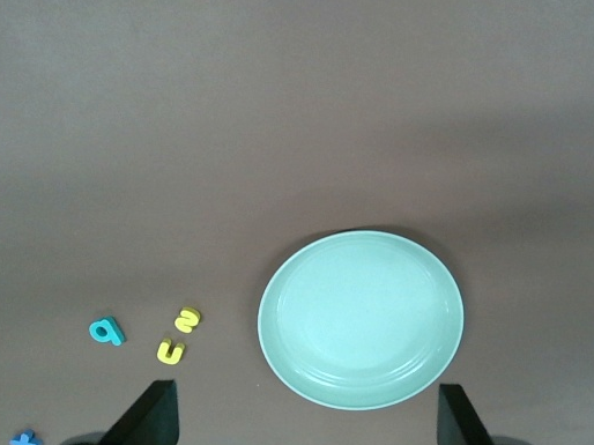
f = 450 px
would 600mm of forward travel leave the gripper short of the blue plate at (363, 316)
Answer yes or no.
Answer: No
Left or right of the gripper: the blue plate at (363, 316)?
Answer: Right
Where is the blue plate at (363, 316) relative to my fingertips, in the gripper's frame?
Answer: 36mm to the right, 59mm down, 280mm forward
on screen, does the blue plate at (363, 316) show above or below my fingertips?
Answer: Above
